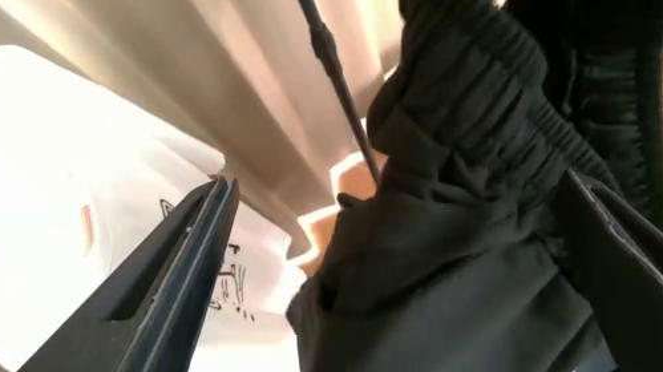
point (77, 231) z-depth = 374 mm
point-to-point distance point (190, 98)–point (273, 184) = 423 mm
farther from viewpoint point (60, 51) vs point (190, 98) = point (190, 98)
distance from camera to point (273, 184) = 1200 mm
